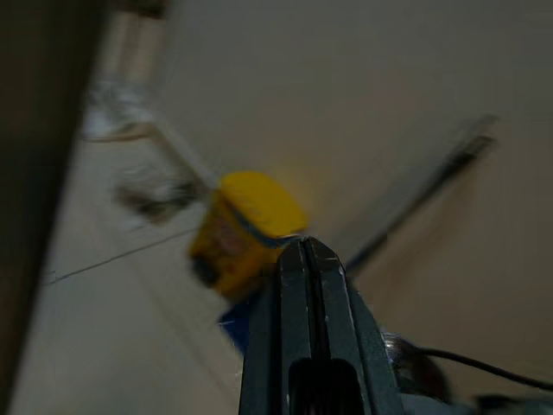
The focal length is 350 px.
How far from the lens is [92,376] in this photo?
0.808m

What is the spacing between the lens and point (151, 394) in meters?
0.824

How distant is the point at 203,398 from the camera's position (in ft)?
2.813
